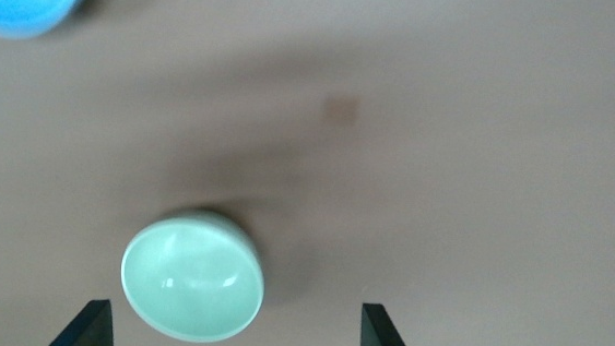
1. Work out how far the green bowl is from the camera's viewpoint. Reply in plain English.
Looks like 417 mm.
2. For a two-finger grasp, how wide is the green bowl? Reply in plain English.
About 117 mm.
